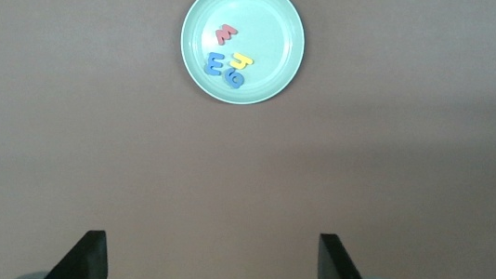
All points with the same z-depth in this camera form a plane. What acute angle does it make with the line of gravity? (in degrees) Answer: 78 degrees
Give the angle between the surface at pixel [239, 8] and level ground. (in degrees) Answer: 1 degree
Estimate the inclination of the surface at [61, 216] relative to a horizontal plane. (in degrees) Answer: 0 degrees
